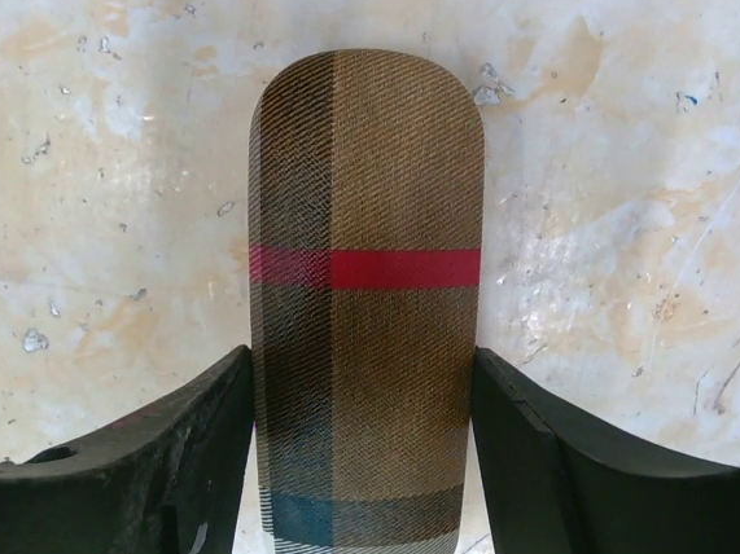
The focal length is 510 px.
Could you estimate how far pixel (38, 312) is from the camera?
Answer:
17.4 centimetres
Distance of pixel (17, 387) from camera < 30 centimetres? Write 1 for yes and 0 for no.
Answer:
1
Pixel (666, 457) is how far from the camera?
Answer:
7.0 centimetres
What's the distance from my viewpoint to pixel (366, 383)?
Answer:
13.1 centimetres
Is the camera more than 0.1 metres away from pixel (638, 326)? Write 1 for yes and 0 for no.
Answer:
1
